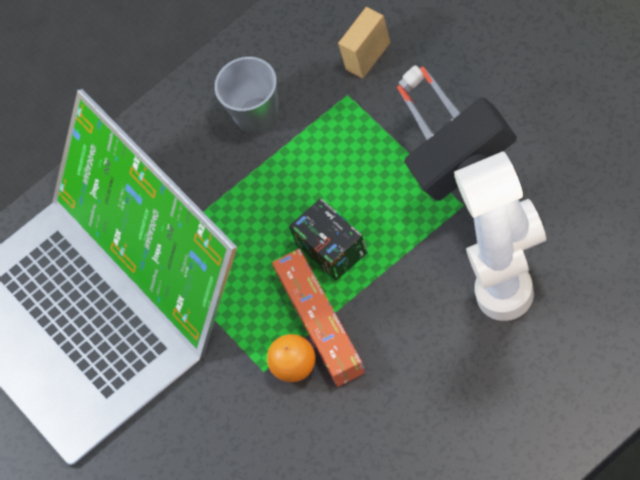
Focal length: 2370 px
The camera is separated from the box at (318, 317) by 10.7 feet.
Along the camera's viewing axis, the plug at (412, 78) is 10.8 feet out.
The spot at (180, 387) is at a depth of 10.8 feet.
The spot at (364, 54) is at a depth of 11.3 feet.
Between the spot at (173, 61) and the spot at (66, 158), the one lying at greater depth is the spot at (173, 61).
